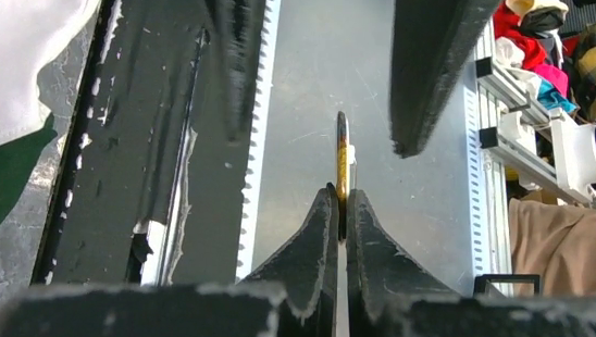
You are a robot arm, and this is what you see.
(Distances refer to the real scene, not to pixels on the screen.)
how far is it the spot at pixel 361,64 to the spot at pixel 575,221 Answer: 739 mm.
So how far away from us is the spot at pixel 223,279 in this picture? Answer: 322 mm.
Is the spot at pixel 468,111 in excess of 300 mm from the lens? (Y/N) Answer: Y.
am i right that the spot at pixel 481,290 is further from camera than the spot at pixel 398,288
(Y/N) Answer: Y.
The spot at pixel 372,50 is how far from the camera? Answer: 489 mm.
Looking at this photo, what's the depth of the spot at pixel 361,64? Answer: 470 mm.
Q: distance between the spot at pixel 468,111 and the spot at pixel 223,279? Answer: 443 mm.
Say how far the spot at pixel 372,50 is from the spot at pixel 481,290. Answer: 311 mm.
